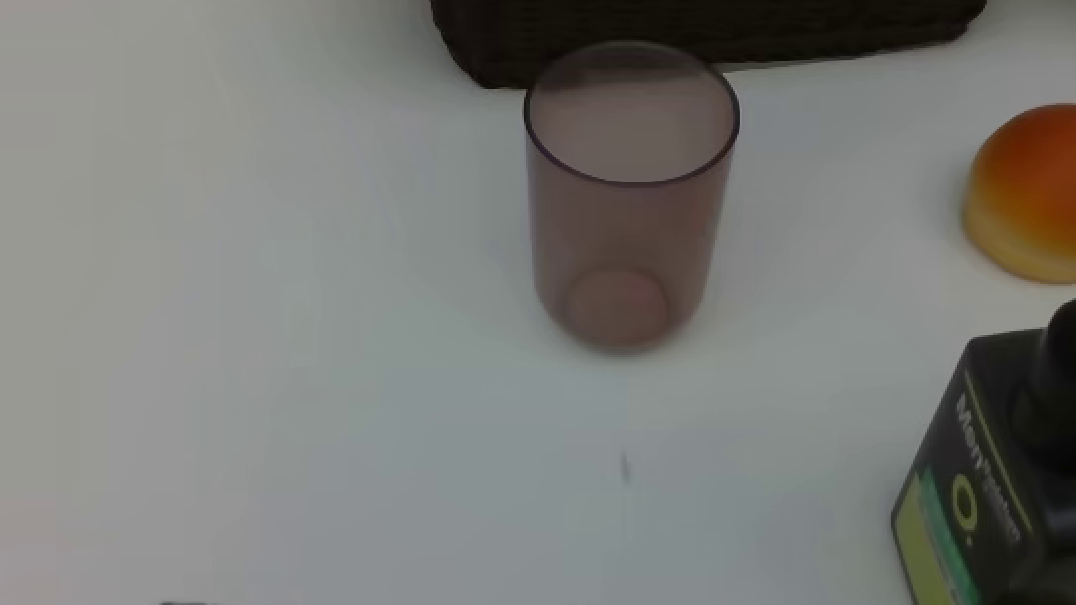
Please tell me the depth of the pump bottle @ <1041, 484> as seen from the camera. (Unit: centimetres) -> 28
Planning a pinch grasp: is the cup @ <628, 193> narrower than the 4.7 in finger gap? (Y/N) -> Y
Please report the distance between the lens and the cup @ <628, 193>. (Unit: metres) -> 0.35
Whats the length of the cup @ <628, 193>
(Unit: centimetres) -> 11
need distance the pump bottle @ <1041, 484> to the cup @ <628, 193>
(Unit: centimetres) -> 14
